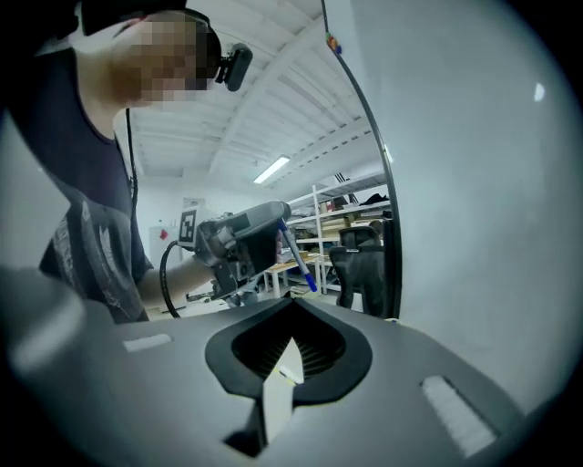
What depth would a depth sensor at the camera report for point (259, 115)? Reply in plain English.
1.56 m or so.
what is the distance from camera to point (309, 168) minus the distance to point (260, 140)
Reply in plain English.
Point (309, 168) is farther by 0.89 m.
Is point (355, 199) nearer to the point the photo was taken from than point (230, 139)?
no
